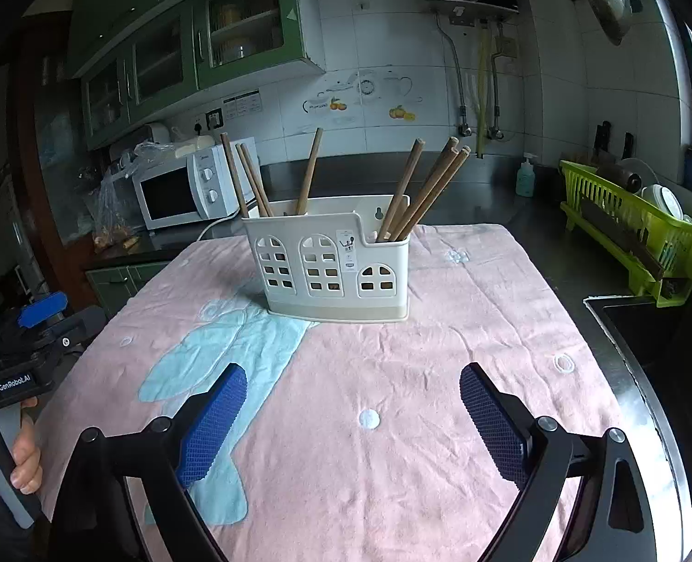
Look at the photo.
* **camera-nearest of the surface at (x=389, y=56) and the surface at (x=516, y=275):** the surface at (x=516, y=275)
* **camera depth of the surface at (x=254, y=113):** 991mm
* **depth reading for the surface at (x=570, y=358):** 247mm
* **camera-to-surface at (x=404, y=217) distance:** 276mm
